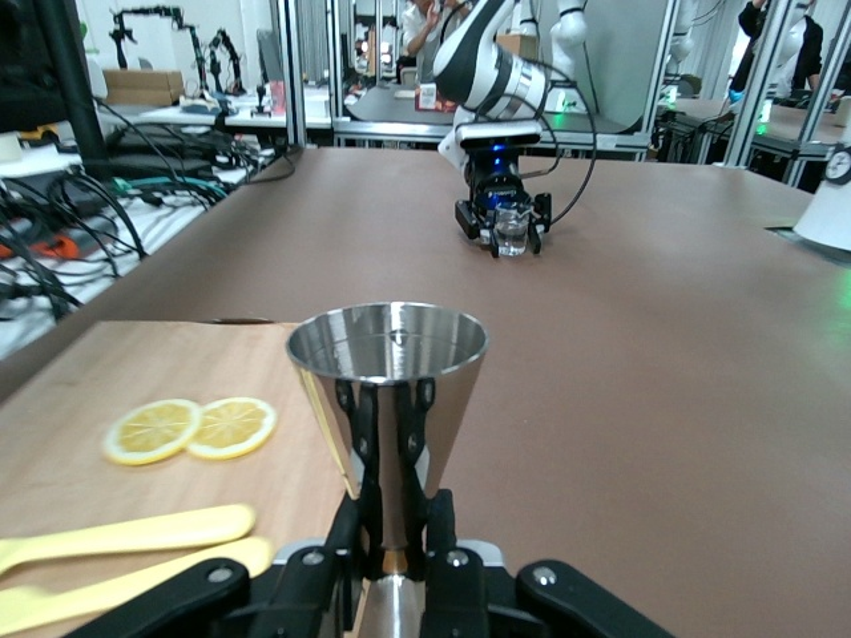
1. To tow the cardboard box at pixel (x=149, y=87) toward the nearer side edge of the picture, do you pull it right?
no
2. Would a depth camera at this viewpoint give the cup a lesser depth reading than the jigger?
no
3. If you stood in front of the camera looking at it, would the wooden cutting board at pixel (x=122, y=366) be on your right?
yes
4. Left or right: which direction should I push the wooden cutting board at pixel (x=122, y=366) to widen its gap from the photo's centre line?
left
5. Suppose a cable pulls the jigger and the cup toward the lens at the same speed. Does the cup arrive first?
no
